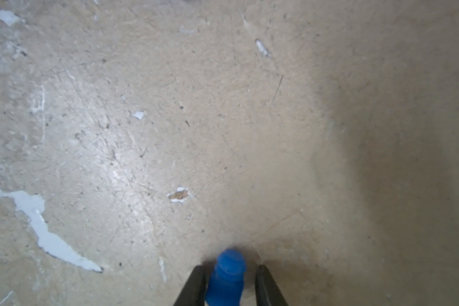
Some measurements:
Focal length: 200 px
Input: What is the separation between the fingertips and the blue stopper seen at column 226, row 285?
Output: 1 centimetre.
